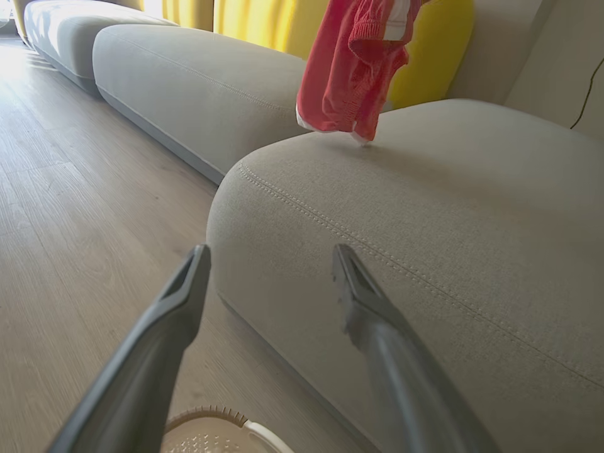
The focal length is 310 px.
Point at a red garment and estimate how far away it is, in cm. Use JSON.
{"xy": [348, 69], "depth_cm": 37.5}
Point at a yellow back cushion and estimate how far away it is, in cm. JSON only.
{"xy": [439, 50], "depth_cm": 100.6}
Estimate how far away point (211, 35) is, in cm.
124.0
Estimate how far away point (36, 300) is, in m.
0.591
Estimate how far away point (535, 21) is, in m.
1.003
